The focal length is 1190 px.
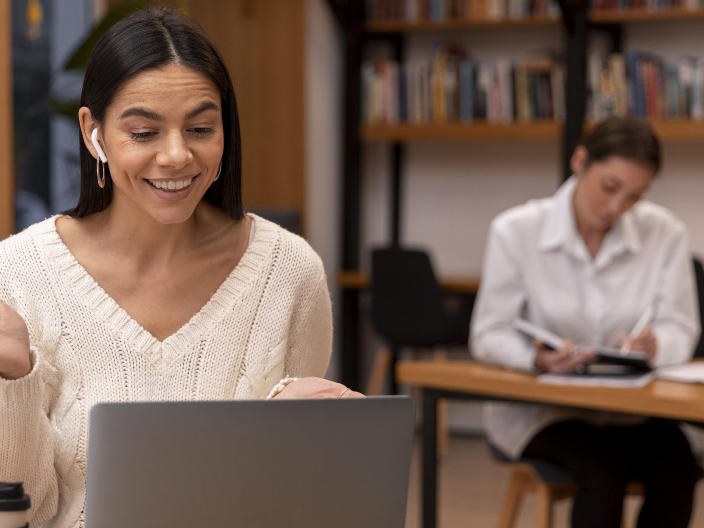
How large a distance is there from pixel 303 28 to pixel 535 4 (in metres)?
1.16

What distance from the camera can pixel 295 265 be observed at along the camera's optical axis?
1813 millimetres

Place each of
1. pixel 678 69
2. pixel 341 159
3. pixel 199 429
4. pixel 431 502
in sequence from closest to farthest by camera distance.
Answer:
pixel 199 429 → pixel 431 502 → pixel 678 69 → pixel 341 159

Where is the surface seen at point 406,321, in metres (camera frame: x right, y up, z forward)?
(0.24, -0.26, 5.32)

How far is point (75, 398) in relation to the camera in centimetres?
161

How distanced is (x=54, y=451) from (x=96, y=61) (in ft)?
1.76

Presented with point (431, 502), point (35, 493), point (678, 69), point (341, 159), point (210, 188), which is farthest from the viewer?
point (341, 159)

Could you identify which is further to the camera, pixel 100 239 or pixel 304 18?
pixel 304 18

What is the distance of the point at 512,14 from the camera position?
573 centimetres

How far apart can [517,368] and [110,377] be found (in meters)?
1.43

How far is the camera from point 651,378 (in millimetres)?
2727

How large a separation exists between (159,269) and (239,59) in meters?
4.46

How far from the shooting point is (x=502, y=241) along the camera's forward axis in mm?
3081

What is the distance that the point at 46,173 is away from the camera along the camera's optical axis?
5046 mm

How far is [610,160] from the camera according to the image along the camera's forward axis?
2932mm

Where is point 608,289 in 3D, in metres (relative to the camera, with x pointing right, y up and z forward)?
(0.66, -0.07, 3.10)

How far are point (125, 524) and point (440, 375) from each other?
5.67ft

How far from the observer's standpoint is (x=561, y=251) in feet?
10.1

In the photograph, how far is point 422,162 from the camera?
628cm

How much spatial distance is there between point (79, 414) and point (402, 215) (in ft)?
15.8

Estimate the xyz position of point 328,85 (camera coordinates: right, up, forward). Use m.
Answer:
(-0.12, 0.93, 6.16)

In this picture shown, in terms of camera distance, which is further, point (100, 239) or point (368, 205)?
point (368, 205)

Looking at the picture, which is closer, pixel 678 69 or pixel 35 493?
pixel 35 493
